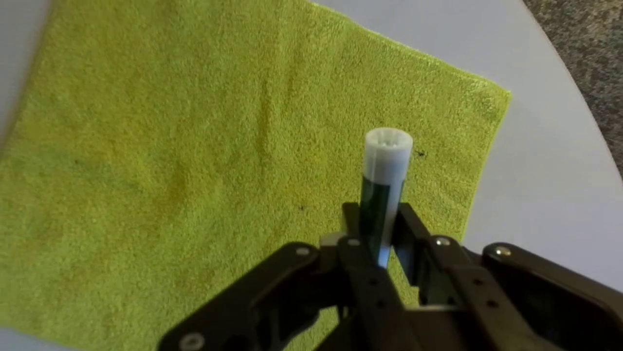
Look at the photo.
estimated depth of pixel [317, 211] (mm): 292
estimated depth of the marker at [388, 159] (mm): 140
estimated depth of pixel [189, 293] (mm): 284
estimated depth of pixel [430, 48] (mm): 301
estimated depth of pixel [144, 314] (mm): 281
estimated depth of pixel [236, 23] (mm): 284
